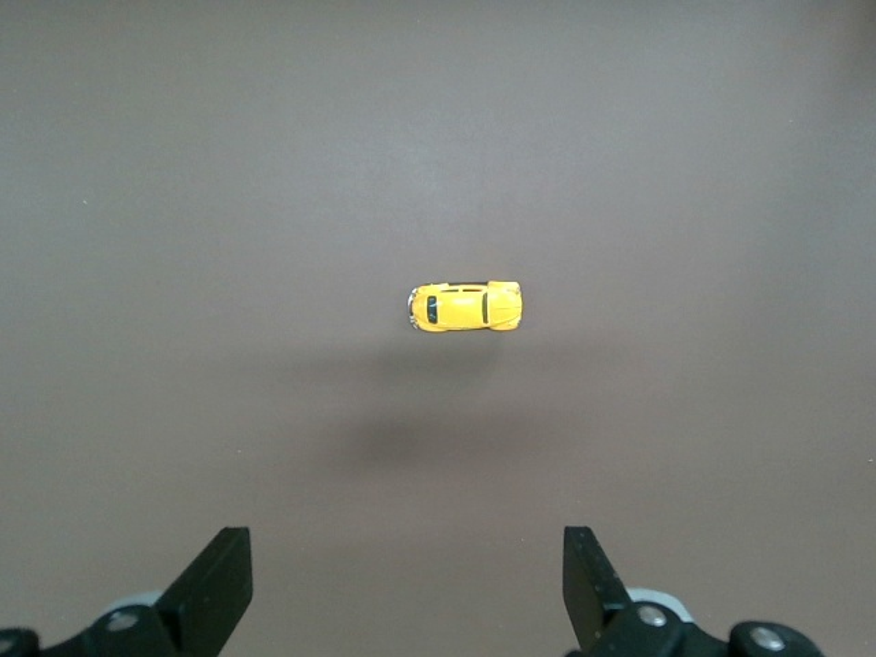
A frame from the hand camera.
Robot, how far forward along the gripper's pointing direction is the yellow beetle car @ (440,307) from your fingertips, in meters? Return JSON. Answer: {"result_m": 0.336}
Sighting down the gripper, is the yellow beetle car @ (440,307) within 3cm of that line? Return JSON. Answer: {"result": false}
